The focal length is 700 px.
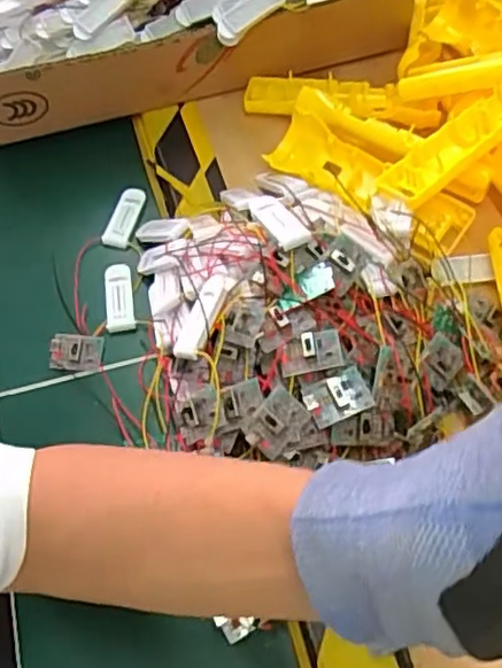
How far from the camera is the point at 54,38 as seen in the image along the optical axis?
544mm

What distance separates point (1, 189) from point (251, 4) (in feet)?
0.88

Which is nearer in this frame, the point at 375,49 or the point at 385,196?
the point at 385,196

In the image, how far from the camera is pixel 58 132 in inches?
23.43

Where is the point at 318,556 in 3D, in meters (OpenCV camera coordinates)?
(0.018, 0.061, 0.198)

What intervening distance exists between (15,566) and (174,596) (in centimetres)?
10.8

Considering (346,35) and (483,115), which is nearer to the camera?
(483,115)

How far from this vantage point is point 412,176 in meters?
0.51

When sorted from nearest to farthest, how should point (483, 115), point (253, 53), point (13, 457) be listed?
point (13, 457) → point (483, 115) → point (253, 53)

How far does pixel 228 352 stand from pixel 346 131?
229 millimetres

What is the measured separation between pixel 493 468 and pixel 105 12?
50.8 cm

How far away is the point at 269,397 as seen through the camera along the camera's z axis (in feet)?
1.36

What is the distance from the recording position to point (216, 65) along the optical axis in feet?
1.92

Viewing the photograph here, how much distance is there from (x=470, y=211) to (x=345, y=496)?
0.38 metres

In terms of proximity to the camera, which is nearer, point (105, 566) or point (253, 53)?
point (105, 566)

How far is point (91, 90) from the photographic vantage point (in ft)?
1.85

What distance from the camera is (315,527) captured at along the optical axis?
198mm

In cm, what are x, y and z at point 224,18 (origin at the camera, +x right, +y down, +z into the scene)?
(-2.1, -25.2, 54.5)

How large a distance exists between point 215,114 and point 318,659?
46.0cm

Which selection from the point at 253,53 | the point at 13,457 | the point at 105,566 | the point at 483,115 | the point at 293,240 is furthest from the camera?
the point at 253,53

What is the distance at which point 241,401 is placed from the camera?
1.377 ft

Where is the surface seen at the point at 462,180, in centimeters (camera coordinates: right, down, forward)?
(15.3, -11.3, 51.5)

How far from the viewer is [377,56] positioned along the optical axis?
64.3 centimetres
